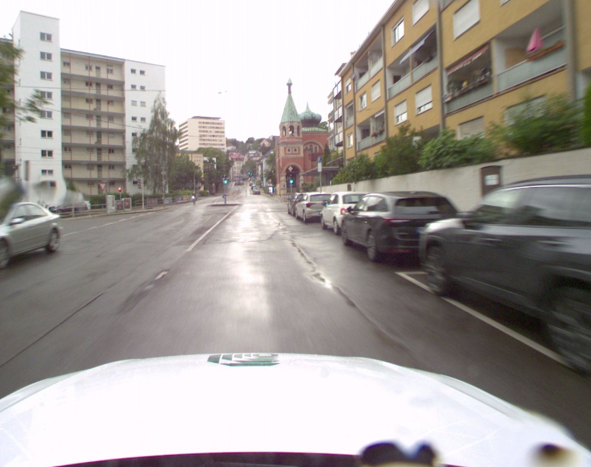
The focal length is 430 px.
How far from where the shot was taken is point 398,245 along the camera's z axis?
879 cm

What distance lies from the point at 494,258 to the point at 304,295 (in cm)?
294

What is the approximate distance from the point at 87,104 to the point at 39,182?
74.4 ft

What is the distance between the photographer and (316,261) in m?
10.4

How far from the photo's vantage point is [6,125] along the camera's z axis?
11.0 m

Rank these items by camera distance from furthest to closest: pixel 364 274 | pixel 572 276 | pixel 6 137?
pixel 6 137
pixel 364 274
pixel 572 276

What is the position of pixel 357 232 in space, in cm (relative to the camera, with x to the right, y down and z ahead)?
(144, -6, 1106)

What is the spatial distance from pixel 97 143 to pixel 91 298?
6969 centimetres

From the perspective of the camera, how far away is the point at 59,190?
188 ft

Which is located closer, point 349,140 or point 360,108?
point 360,108

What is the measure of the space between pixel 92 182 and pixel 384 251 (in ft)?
222

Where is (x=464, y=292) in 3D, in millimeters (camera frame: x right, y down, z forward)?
(2103, 713, 6009)

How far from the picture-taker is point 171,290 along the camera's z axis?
718 cm

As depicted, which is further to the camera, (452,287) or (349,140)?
(349,140)

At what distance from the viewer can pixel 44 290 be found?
7.36m

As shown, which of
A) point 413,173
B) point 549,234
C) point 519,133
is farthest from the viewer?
point 413,173

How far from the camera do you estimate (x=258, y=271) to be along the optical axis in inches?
354

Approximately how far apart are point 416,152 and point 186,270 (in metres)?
14.1

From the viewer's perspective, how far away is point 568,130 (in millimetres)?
12548

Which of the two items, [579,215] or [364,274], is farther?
[364,274]

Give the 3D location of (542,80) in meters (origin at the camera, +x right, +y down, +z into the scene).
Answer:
(8.75, -5.50, 16.52)

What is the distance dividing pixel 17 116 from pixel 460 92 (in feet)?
64.2

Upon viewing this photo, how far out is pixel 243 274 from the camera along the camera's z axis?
342 inches
